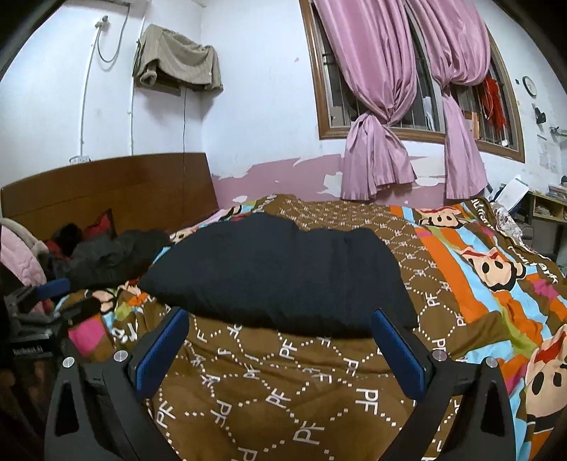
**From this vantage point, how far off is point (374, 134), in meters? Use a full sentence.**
The distance from the camera to point (374, 134) is 1.123 m.

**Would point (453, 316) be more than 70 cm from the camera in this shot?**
No

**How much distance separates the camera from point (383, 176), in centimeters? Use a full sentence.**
Along the camera's viewing axis, point (383, 176) is 117.0 cm out.

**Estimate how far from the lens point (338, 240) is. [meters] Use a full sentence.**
In camera coordinates, point (338, 240) has a depth of 0.455 m.

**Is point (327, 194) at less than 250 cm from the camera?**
Yes

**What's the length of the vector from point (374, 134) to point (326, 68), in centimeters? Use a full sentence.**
The distance of point (374, 134) from point (326, 68) is about 63.1 cm.

